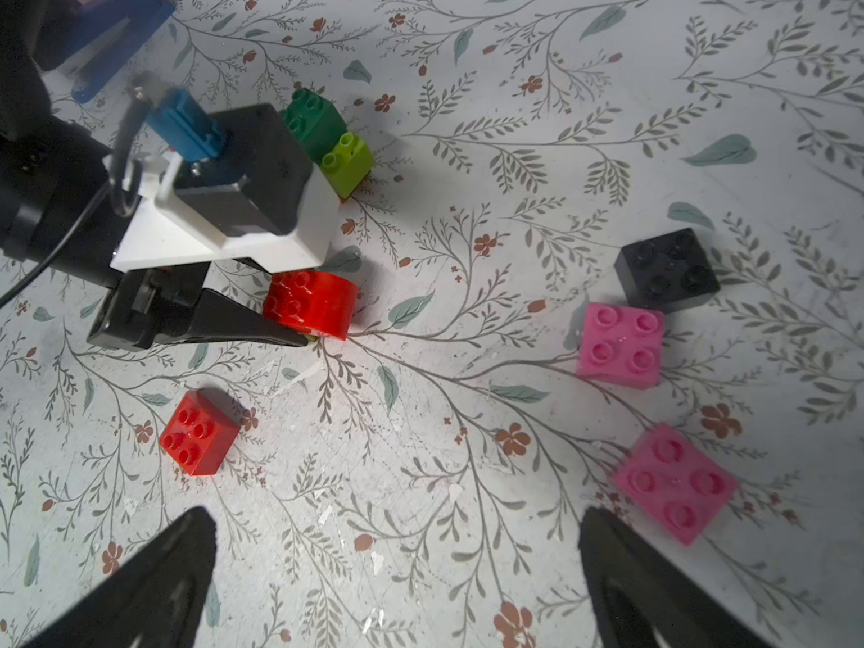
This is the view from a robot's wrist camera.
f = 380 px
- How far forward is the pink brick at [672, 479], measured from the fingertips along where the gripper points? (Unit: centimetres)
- It's 4.7 centimetres.
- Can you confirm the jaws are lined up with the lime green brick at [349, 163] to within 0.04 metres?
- no
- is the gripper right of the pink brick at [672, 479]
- no
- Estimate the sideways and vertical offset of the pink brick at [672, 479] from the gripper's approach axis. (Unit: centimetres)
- It's 10.8 centimetres right and 3.6 centimetres down in the gripper's frame.
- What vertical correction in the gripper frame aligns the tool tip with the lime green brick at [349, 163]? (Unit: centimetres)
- Shift 6.2 centimetres up.
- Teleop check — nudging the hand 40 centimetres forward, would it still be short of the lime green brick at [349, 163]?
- no
